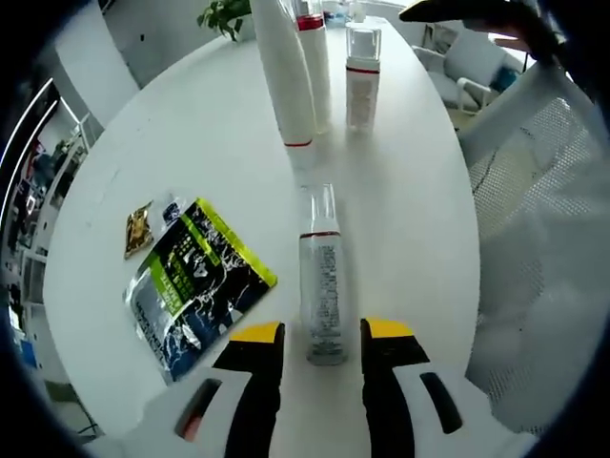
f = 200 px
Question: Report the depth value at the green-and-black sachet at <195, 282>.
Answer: About 152 mm

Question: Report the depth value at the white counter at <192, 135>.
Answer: About 242 mm

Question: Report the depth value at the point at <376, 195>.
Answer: About 169 mm

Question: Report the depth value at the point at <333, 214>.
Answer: About 138 mm

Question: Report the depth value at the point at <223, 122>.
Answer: About 241 mm

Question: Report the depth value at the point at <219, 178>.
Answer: About 196 mm

